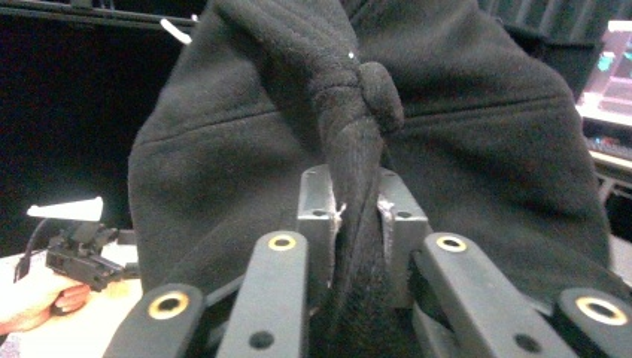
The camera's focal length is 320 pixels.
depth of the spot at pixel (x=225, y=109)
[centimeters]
~16.1 cm
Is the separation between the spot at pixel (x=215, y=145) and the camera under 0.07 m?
no
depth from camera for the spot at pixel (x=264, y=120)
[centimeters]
~15.8 cm
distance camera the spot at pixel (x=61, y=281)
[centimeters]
~45.7 cm
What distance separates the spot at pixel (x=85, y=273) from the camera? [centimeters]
~42.7 cm
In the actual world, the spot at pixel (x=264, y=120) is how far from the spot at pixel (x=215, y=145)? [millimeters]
~26 mm
